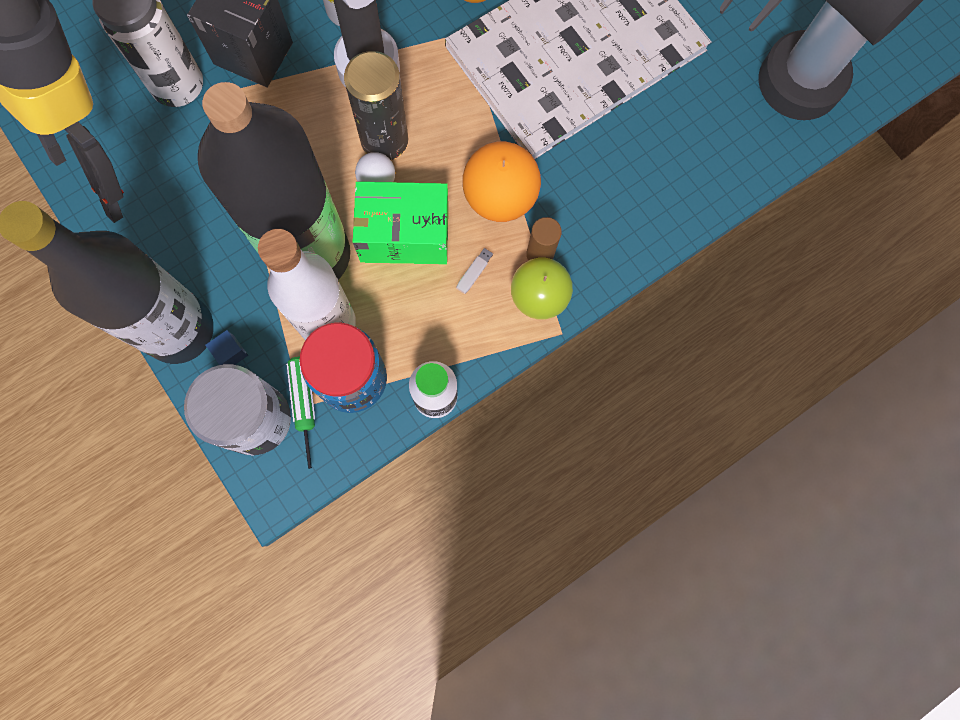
- Tell which is farther away: the box at (243, 36) or the surface at (2, 83).
A. the box at (243, 36)
B. the surface at (2, 83)
- A
- Can you measure the box at (243, 36) to the can at (377, 103)?
A. 17.4 cm
B. 1.9 cm
C. 8.4 cm
D. 4.0 cm
- A
- Where along the depth axis is the plug at (474, 271), counting from the camera?
A. 46.6 cm
B. 84.0 cm
- B
- Tell me the distance from the camera to the can at (377, 103).
A. 163.4 cm
B. 356.7 cm
C. 74.8 cm
- C
- Is it the surface at (872, 79) or the surface at (382, 85) that's farther from the camera?
A. the surface at (382, 85)
B. the surface at (872, 79)
- B
- Between the bottle at (302, 284) and the surface at (649, 368), which is at greater depth?
A. the surface at (649, 368)
B. the bottle at (302, 284)
- A
